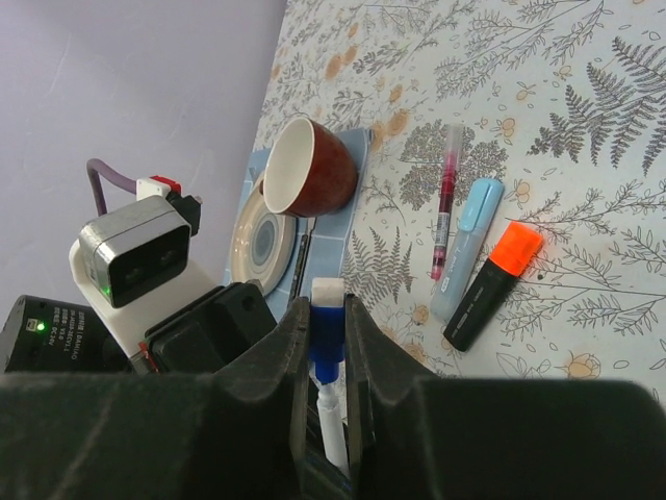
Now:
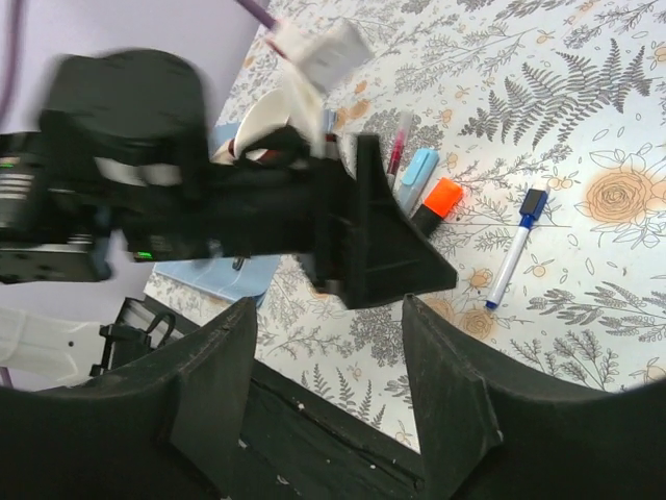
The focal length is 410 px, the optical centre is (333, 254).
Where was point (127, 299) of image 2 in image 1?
hidden
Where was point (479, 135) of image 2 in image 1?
[557, 154]
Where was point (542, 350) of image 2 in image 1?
out of view
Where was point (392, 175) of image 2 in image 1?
[446, 213]
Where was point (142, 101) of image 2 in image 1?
moved
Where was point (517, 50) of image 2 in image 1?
[602, 20]
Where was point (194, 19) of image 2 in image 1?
[211, 40]
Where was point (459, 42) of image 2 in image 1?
[513, 18]
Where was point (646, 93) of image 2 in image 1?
out of view
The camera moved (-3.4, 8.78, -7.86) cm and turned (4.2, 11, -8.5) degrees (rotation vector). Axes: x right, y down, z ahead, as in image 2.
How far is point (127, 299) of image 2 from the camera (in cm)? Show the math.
In image 1: hidden, so can't triangulate
Depth by eye ≈ 81.2 cm
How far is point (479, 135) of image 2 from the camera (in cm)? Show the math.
In image 1: (557, 154)
Lens distortion: small
Corrected for the turn = (557, 154) rotated by (-4.2, -11, 8.5) degrees = (470, 217)
Disparity in y = 217 − 135 = 82 px
Pixels from centre = 217 − 254 = -37 px
Depth = (focal length × move down − pixels from centre × move ahead) / disparity = (410 × 8.78 − (-37) × (-7.86)) / 82 = (3599.8 − 290.82) / 82 = 3308.98 / 82 = 40.4 cm
